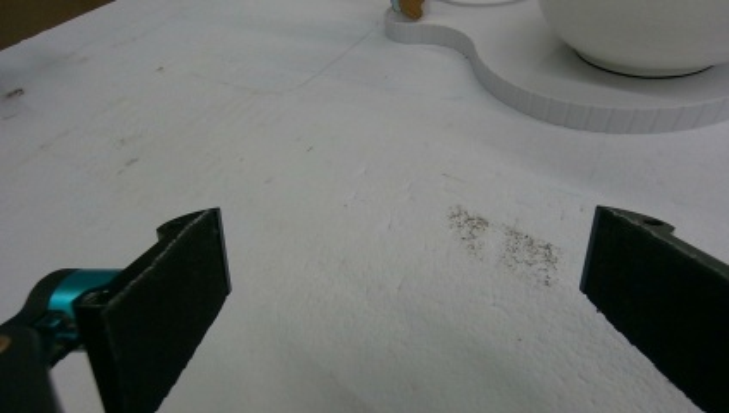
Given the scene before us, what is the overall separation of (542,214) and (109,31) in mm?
537

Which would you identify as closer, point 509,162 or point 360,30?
point 509,162

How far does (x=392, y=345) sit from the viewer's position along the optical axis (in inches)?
5.54

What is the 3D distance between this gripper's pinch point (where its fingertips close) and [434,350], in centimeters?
5.5

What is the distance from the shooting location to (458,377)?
129mm

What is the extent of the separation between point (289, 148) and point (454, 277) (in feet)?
0.434

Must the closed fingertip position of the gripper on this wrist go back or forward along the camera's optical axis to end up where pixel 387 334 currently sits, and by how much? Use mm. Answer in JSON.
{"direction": "forward", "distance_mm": 31}

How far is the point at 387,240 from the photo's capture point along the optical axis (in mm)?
174

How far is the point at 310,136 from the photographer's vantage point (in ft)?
0.783

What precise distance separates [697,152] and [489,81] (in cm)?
11.3

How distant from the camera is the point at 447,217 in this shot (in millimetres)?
177

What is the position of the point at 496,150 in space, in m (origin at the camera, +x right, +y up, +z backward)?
(0.072, 0.030, -0.203)

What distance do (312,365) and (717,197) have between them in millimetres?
185

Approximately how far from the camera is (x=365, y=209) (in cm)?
18.9

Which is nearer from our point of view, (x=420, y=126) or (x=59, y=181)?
(x=420, y=126)

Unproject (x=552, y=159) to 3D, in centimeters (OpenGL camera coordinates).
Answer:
(9.7, 2.4, -19.1)

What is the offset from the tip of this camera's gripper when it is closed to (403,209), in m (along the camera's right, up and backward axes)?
(0.010, 0.005, -0.073)

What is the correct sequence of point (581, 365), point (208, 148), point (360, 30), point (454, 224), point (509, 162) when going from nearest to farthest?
point (581, 365) < point (454, 224) < point (509, 162) < point (208, 148) < point (360, 30)

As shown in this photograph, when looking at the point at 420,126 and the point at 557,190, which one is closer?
the point at 557,190

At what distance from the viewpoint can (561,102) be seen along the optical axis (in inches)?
7.96

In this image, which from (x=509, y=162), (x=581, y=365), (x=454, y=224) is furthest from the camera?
(x=509, y=162)

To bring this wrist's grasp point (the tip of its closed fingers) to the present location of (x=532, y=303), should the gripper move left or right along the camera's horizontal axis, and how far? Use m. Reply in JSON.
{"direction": "right", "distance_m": 0.056}

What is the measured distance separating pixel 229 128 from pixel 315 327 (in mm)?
169

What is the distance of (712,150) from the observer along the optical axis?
178mm

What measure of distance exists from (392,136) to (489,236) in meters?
0.089

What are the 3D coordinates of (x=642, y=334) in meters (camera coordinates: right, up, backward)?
(0.058, -0.027, -0.078)

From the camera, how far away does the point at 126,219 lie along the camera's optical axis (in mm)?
213
